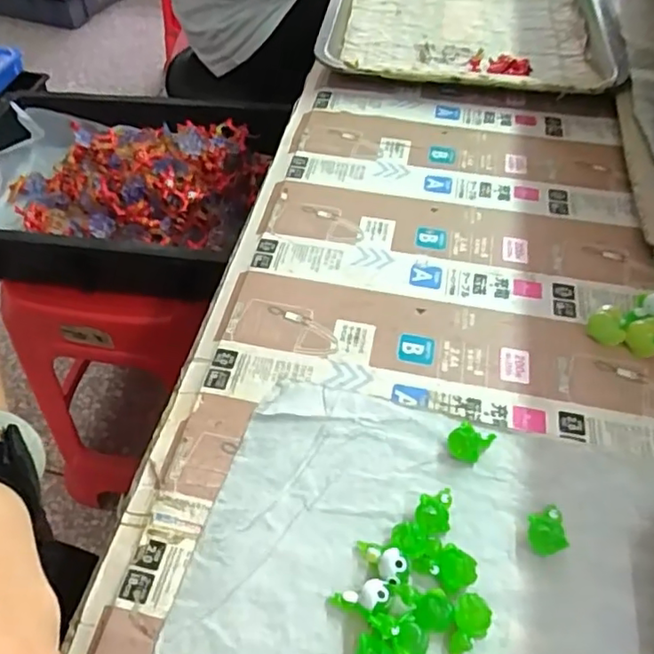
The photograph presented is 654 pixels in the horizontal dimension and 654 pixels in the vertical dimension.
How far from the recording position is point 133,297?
722 millimetres

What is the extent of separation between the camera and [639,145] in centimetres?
46.2

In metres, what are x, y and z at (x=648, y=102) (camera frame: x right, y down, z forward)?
(0.250, -0.175, 0.487)

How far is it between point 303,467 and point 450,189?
245 millimetres

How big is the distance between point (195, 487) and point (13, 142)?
2.617 feet

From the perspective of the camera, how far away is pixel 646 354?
1.138ft

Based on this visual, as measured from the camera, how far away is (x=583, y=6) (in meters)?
0.608

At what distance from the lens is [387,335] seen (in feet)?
1.173

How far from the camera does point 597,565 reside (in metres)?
0.276

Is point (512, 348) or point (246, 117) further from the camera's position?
point (246, 117)

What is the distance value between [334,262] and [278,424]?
0.126m

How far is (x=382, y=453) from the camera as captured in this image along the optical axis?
308mm

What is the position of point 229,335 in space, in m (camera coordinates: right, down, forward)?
(-0.058, 0.005, 0.354)

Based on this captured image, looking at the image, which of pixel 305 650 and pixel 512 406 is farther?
pixel 512 406

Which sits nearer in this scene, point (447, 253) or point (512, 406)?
point (512, 406)

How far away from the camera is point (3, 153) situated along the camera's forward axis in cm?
86.4

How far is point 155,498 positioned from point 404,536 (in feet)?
0.395

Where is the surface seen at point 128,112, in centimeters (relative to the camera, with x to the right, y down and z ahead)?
(-29.4, -31.7, 87.1)

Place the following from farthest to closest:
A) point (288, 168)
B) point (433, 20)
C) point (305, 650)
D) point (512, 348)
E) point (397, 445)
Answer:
point (433, 20) > point (288, 168) > point (512, 348) > point (397, 445) > point (305, 650)

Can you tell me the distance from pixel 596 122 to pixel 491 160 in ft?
0.342

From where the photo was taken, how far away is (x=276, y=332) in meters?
0.357

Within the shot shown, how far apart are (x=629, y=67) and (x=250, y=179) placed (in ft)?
1.412

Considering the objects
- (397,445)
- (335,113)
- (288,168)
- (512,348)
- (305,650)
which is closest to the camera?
(305,650)
